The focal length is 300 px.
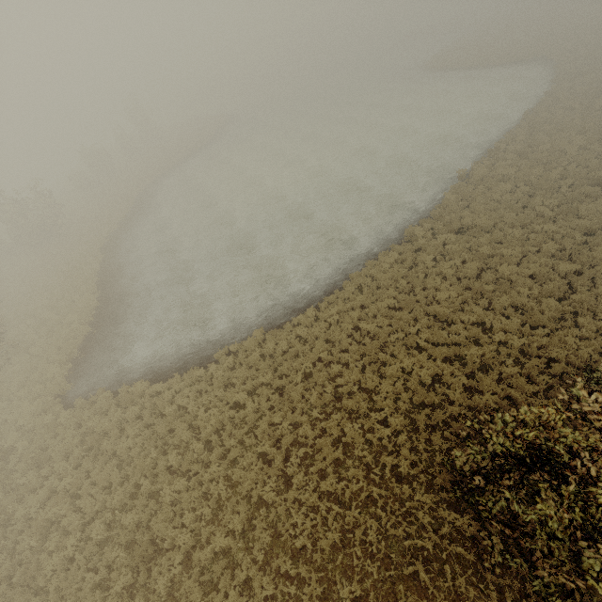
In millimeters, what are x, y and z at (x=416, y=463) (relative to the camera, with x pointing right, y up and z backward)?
(3744, -5273, -9781)

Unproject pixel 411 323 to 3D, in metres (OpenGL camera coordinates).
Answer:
(4.92, -0.98, -13.41)

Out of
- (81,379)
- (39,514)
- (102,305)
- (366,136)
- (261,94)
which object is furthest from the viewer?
(261,94)

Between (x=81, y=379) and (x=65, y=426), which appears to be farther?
(x=81, y=379)

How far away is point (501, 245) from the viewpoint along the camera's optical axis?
15070 millimetres

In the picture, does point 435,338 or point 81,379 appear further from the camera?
point 81,379

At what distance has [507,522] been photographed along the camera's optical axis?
6.86 m

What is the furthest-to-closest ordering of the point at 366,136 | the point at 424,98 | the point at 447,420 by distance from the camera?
1. the point at 424,98
2. the point at 366,136
3. the point at 447,420

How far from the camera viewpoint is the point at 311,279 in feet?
58.2

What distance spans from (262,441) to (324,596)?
456 centimetres

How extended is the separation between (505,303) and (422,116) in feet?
94.5

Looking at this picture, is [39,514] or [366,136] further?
[366,136]

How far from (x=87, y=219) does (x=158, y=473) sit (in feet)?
107

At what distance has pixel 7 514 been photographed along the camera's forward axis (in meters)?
11.5

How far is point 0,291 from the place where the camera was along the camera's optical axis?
1035 inches

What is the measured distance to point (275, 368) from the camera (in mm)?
13789

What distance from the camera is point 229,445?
460 inches

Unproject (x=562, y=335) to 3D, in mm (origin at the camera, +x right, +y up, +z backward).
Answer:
(9647, -1269, -11125)

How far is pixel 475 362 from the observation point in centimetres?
1162
